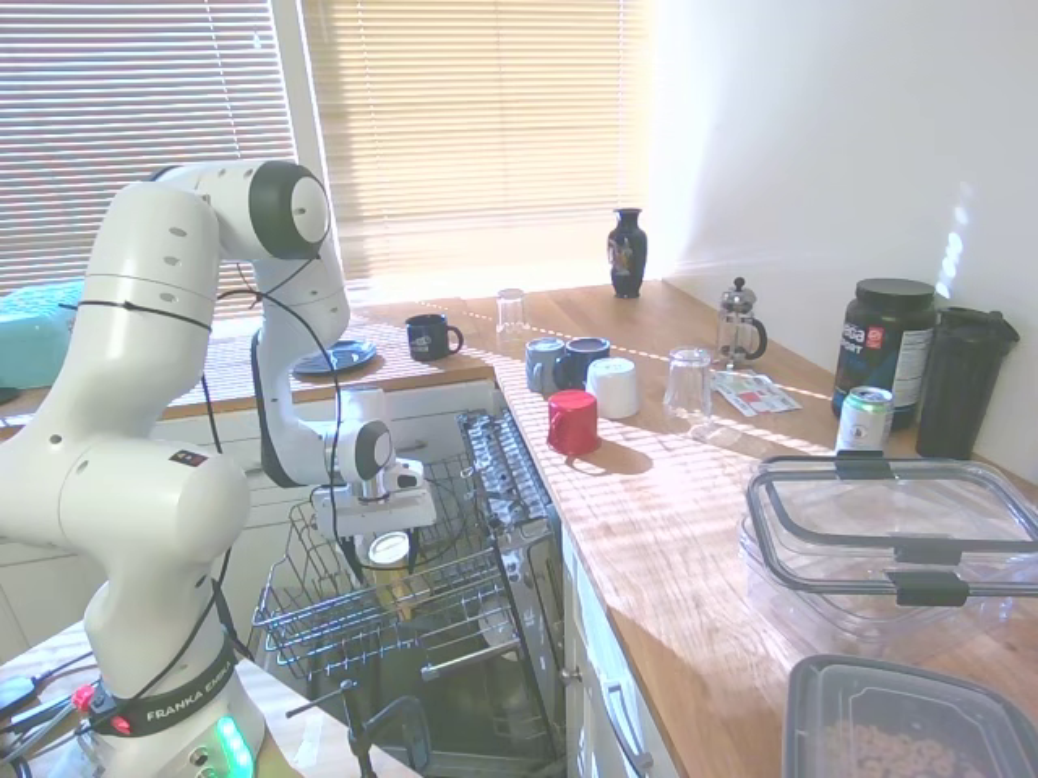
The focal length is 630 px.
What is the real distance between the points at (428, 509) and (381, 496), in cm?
8.3
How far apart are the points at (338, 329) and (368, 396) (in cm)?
18.6
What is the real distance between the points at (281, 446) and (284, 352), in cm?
16.0
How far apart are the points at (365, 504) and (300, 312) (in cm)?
39.9
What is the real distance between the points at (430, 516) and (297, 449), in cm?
27.1
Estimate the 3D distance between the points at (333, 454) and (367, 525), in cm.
21.1
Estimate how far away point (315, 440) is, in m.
0.92
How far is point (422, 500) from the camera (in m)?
1.07
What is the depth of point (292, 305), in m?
0.79
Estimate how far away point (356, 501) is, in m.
1.06
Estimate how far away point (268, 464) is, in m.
0.92
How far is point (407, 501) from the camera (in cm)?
107.6
